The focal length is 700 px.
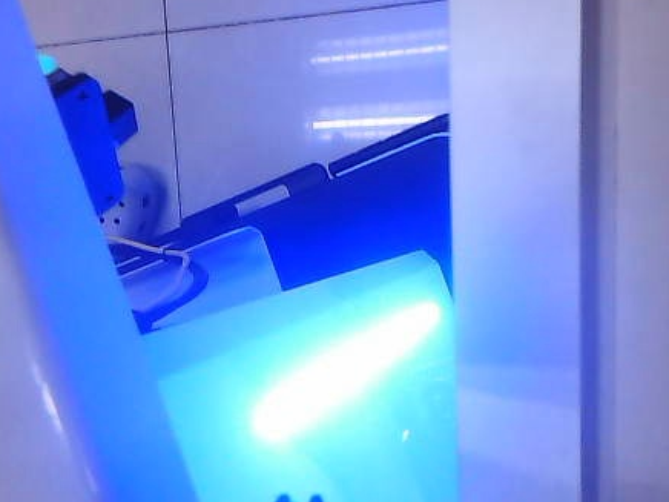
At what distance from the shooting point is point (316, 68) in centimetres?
91.8

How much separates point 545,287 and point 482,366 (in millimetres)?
17

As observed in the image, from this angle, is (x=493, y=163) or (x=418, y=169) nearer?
(x=493, y=163)

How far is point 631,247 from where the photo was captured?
163 millimetres

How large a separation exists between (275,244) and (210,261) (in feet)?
0.423

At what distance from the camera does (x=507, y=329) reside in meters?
0.111

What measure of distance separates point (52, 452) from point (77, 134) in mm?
133

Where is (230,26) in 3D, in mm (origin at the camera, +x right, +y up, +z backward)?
(-144, 311, -969)

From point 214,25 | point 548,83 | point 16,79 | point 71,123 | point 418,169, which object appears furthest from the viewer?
point 214,25

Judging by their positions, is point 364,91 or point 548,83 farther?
point 364,91

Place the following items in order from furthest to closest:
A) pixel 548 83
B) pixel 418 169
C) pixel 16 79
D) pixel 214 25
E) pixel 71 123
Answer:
1. pixel 214 25
2. pixel 418 169
3. pixel 71 123
4. pixel 16 79
5. pixel 548 83

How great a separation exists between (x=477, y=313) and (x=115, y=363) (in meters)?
0.067

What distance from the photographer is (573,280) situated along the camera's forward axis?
0.106 metres

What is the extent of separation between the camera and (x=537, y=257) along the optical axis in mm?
107

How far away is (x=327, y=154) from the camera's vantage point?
924 mm

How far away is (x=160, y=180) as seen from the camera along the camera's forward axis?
3.459ft

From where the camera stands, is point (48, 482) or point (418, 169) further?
point (418, 169)

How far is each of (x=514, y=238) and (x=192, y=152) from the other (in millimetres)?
952

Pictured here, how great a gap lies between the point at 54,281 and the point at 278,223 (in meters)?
0.709

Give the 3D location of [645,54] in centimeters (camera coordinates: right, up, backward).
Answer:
(7.1, 4.5, -15.6)

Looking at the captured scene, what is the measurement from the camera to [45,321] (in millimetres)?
122

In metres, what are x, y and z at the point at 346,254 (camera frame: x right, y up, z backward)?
(0.013, -0.004, -0.805)

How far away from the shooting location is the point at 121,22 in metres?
1.047
